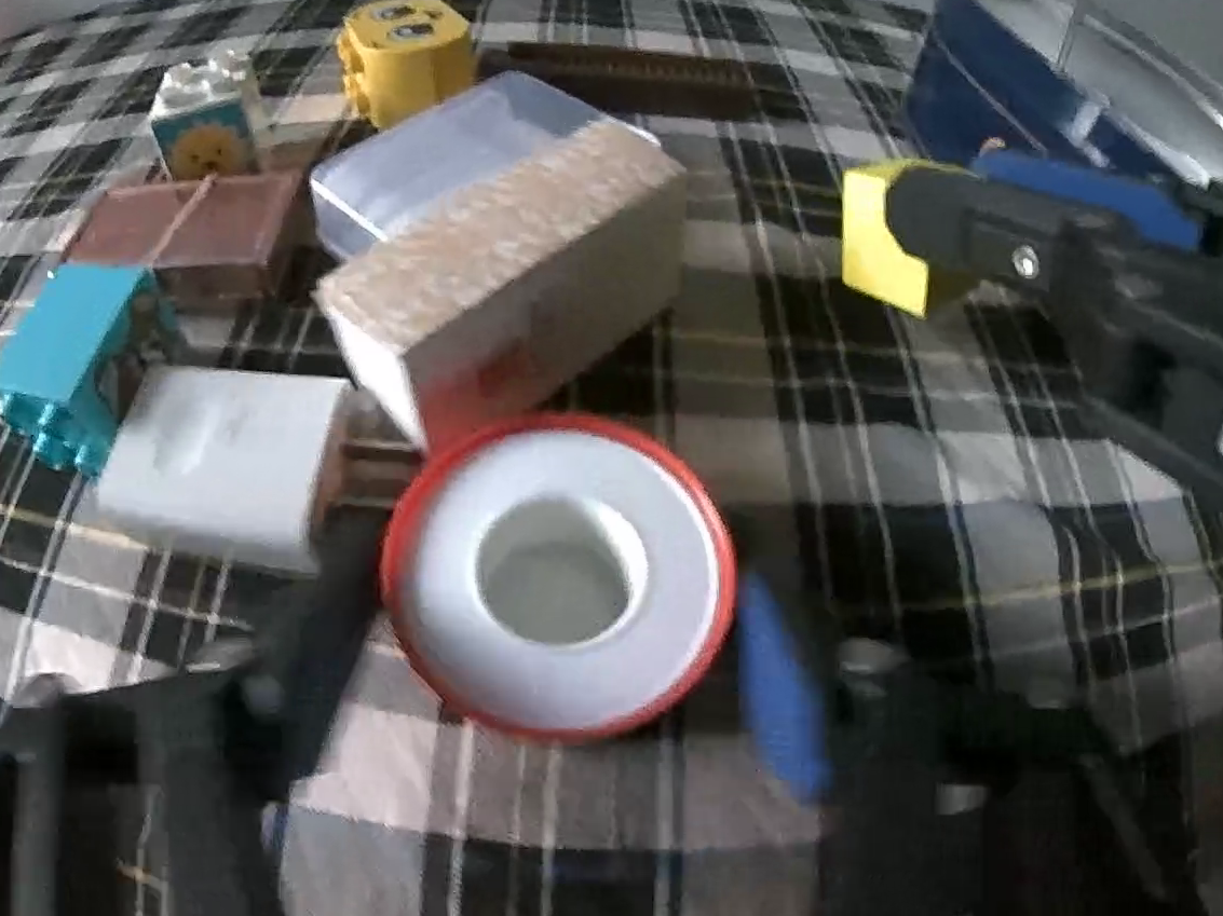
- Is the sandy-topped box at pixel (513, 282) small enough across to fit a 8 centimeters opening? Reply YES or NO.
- YES.
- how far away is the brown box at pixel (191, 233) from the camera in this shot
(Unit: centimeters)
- About 15.7 centimeters from the camera.
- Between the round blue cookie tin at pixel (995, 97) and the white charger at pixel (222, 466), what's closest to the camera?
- The white charger is nearer the lens.
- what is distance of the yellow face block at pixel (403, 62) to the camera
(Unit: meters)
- I'd say 0.190 meters.
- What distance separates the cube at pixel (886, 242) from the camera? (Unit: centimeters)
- Somewhere near 12.8 centimeters.
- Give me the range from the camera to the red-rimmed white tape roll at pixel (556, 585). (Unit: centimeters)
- 10.8 centimeters, roughly.
